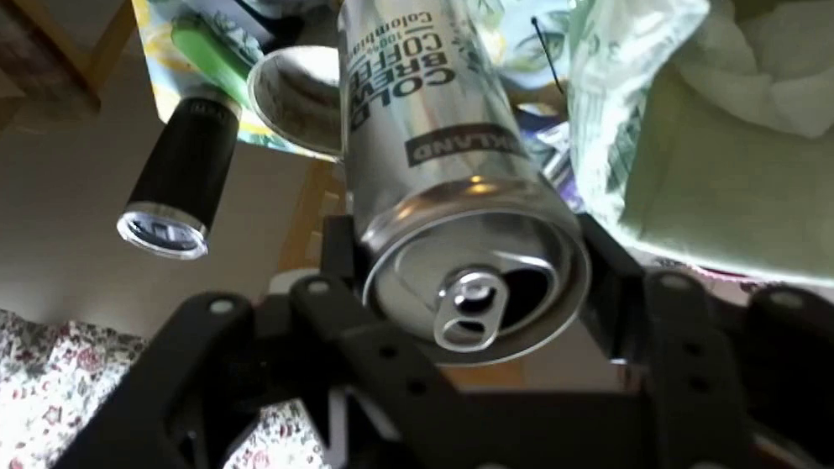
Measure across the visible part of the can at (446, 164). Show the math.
Physical size ≈ 4.7 cm
Edge pixels: (347, 216), (517, 128)
Apparent size = √((517 - 347)² + (216 - 128)²) = 191 px
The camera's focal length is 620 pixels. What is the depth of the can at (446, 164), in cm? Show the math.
Depth = focal length × physical size / apparent size = 620 × 4.7 / 191 = 15.3 cm
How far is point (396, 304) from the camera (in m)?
0.145
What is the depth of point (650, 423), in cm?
8.6
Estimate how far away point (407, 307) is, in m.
0.145
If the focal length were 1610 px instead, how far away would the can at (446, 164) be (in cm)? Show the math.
Depth = focal length × physical size / apparent size = 1610 × 4.7 / 191 = 39.6 cm
